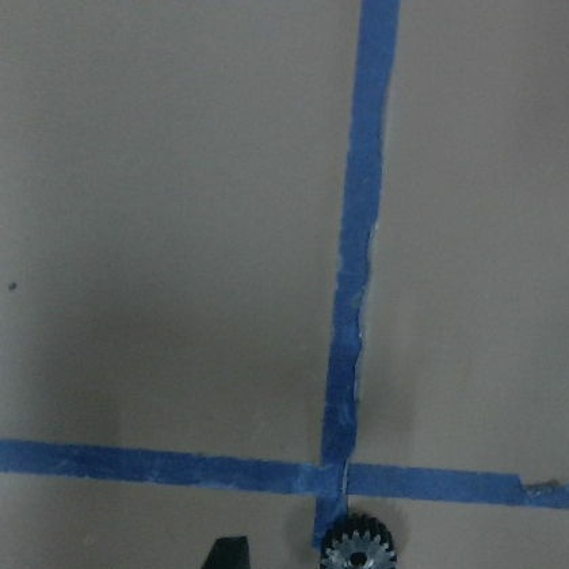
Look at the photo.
<question>The gripper must shift which way to line up with the small dark toothed bearing gear located at column 358, row 552, left or right? Tell me briefly.</question>
<answer>Left.</answer>
<question>The small dark toothed bearing gear located at column 358, row 552: still ahead of the fingertips after they advance 3 cm in the direction they face? True or false?</question>
<answer>False.</answer>
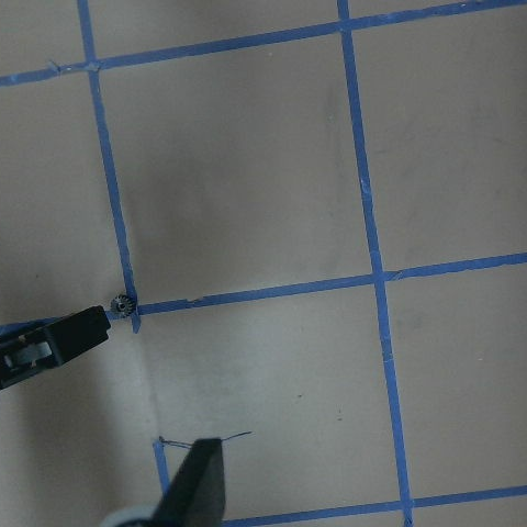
<question>The gripper must shift which way to line up with the small dark toothed bearing gear located at column 123, row 306, left or right? Tell me briefly.</question>
<answer>Left.</answer>
<question>The small dark toothed bearing gear located at column 123, row 306: still ahead of the fingertips after they advance 20 cm in the direction they face? True or false?</question>
<answer>True.</answer>
